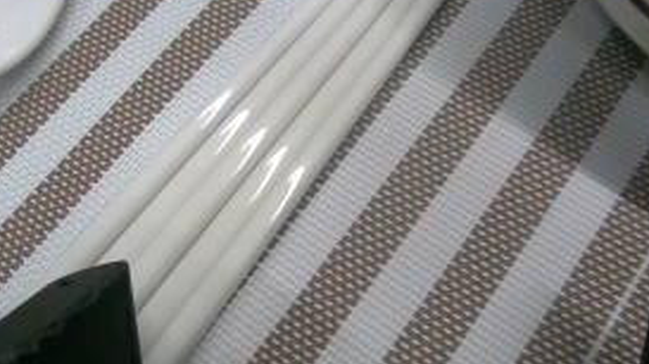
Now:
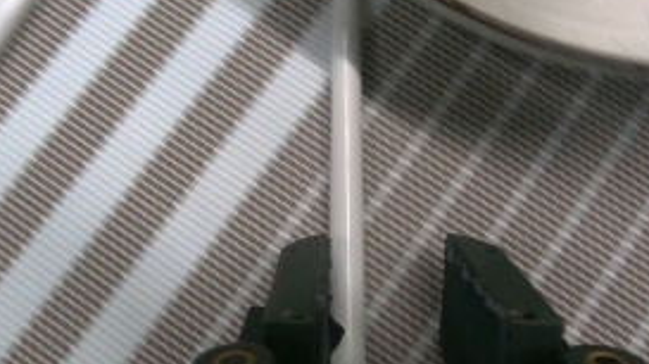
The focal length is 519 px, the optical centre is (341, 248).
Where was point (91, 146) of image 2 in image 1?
[376, 262]
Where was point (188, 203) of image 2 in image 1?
[483, 324]
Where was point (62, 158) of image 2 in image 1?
[347, 274]
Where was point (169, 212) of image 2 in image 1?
[463, 334]
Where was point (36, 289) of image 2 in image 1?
out of view
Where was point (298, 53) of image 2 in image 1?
[581, 173]
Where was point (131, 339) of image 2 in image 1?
out of view
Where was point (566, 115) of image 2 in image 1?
out of view
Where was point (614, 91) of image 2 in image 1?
out of view
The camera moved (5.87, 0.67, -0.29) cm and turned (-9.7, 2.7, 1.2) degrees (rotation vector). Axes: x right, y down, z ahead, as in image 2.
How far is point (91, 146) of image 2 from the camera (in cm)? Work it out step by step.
Match in image 1: (376, 262)
Lens distortion: small
With the camera's turn undone = (376, 262) rotated by (9.7, -2.7, -1.2) degrees = (351, 173)
Shift in x = 351 - 91 = 260 px
Pixels from centre = 351 - 341 = 10 px
Depth = (focal length * move right - pixels from centre * move ahead) / shift = (519 * 5.87 - 10 * (-0.29)) / 260 = (3046.53 - (-2.9)) / 260 = 3049.43 / 260 = 11.7 cm
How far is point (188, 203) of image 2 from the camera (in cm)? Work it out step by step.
Match in image 1: (483, 324)
Lens distortion: small
With the camera's turn undone = (483, 324) rotated by (9.7, -2.7, -1.2) degrees = (456, 233)
Shift in x = 456 - 188 = 268 px
Pixels from centre = 456 - 341 = 115 px
Depth = (focal length * move right - pixels from centre * move ahead) / shift = (519 * 5.87 - 115 * (-0.29)) / 268 = (3046.53 - (-33.35)) / 268 = 3079.88 / 268 = 11.5 cm
